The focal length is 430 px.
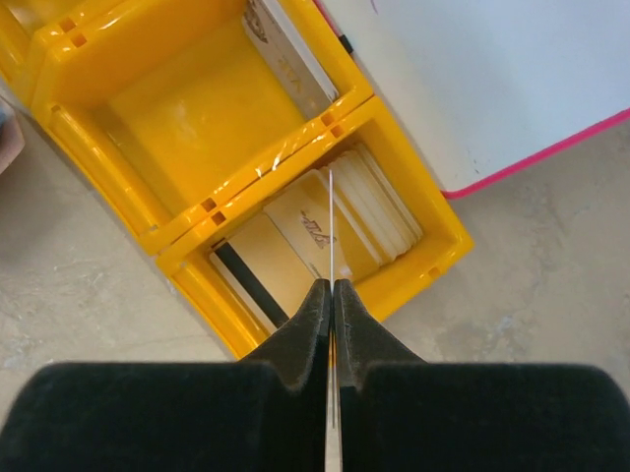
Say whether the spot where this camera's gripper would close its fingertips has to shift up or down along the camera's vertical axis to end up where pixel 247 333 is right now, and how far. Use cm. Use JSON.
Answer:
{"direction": "down", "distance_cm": 5.0}

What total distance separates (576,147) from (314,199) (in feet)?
0.826

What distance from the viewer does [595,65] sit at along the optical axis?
0.237 m

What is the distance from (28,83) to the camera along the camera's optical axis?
263mm

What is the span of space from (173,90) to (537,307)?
14.08 inches

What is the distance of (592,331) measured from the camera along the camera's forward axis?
1.278 ft

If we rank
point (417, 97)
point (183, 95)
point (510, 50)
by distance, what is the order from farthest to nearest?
1. point (183, 95)
2. point (417, 97)
3. point (510, 50)

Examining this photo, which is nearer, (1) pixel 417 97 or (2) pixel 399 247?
(1) pixel 417 97

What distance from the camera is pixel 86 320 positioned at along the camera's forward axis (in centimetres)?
32.2

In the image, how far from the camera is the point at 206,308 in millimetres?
295

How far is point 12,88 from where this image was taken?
0.911 ft

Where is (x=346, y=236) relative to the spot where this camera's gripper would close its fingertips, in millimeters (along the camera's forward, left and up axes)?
(172, -17, 17)

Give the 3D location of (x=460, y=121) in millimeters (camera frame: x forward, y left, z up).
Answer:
(286, -99, 78)

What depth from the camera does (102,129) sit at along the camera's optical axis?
1.016 feet

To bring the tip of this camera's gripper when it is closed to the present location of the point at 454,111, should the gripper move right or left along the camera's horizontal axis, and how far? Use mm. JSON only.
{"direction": "right", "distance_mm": 88}

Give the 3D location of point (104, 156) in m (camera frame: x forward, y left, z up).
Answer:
(0.277, 0.132, 0.050)

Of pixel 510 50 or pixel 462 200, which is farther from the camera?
pixel 462 200

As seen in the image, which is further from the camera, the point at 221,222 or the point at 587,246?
the point at 587,246

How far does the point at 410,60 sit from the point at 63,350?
32.3 centimetres

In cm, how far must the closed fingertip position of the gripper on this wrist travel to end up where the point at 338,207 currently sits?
17.1

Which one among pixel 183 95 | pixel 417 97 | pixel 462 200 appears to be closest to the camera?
pixel 417 97

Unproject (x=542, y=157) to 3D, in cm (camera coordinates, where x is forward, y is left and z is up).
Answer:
(27.1, -14.9, 5.1)

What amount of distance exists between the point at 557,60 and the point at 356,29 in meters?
0.130

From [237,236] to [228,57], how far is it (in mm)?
134

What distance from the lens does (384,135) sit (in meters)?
0.276

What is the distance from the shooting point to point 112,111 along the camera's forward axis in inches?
12.35

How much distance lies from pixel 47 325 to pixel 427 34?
33.5cm
